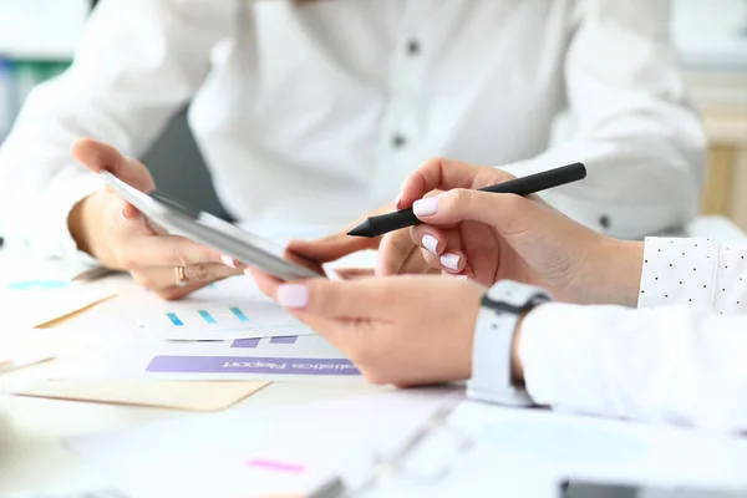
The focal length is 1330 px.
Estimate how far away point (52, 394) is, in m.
0.789
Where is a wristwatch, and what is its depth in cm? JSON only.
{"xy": [501, 342], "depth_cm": 75.2}
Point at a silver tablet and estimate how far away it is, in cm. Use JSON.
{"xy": [214, 233], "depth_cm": 75.3}
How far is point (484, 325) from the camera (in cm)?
75.7
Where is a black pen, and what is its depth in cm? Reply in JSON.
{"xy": [499, 188], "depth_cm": 92.6}
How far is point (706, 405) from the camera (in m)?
0.722
